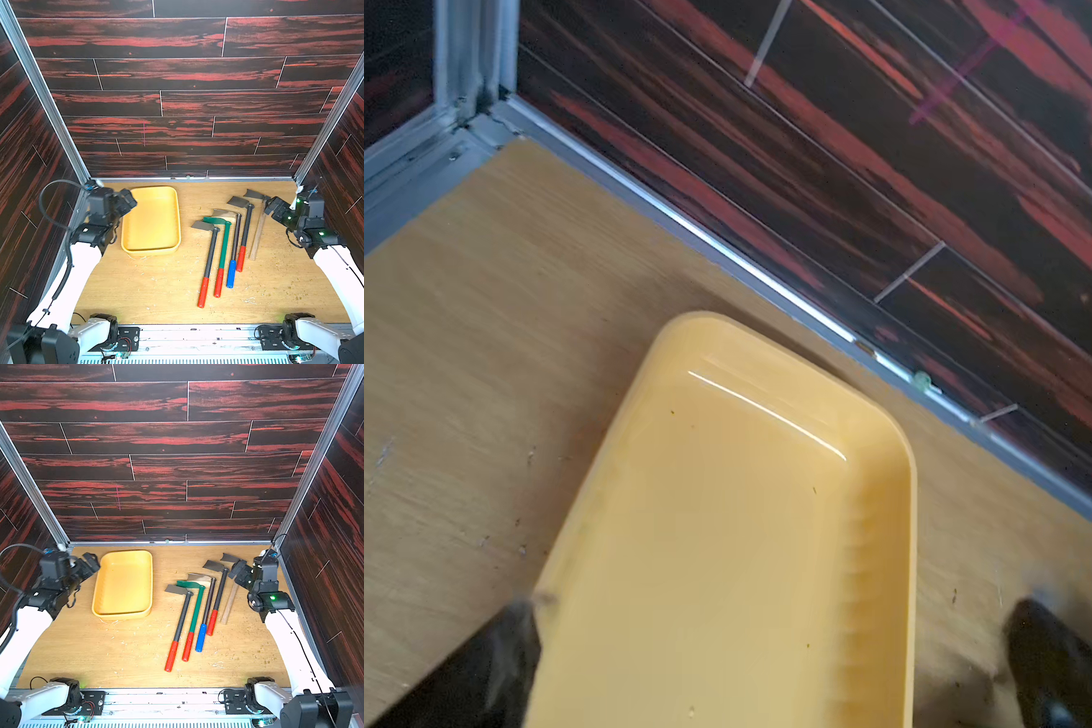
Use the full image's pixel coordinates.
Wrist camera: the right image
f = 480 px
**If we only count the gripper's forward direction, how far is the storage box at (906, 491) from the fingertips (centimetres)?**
25.5 cm.

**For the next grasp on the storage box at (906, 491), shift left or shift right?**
Right.

